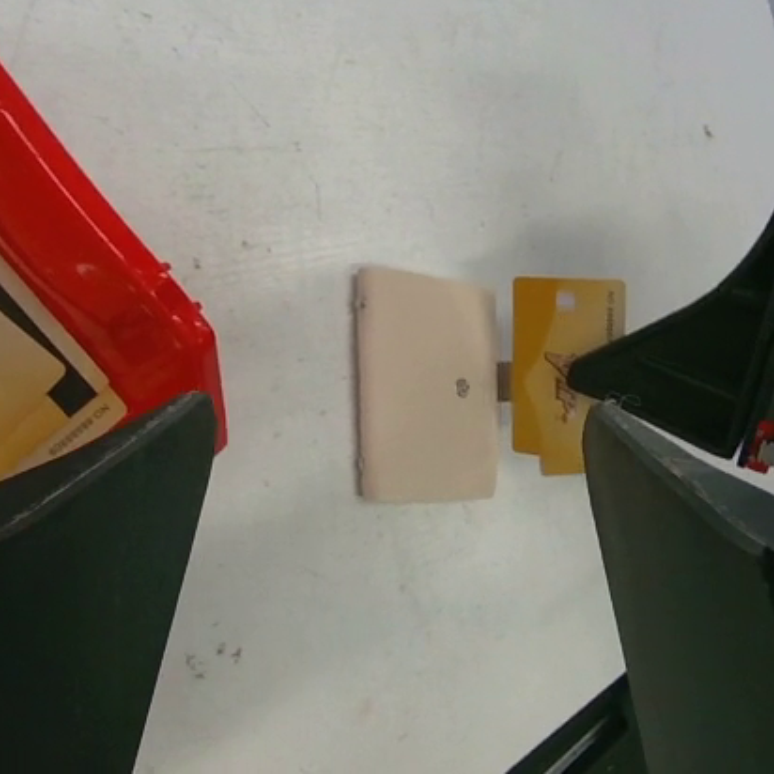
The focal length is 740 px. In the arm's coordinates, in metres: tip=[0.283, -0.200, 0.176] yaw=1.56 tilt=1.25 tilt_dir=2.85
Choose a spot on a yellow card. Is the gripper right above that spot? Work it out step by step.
Yellow card: pixel (564, 318)
Going straight down, the gripper lands at: (136, 462)
Gap right in the picture ≈ 0.160 m
Gap up in the picture ≈ 0.070 m
Picture right, in the arm's axes = (cos(yaw), sin(yaw)) = (cos(1.56), sin(1.56)) = (0.011, 1.000)
Picture up, in the arm's axes = (-sin(yaw), cos(yaw)) = (-1.000, 0.011)
Move = gap right × picture right + gap up × picture up = 0.160 × (0.011, 1.000) + 0.070 × (-1.000, 0.011) = (-0.068, 0.161) m
New position = tip + move = (0.283, -0.200) + (-0.068, 0.161) = (0.215, -0.039) m
Distance to move = √((-0.068)² + 0.161²) = 0.175 m
Lined up (within 0.02 m)? 0.175 ≥ 0.02, so no
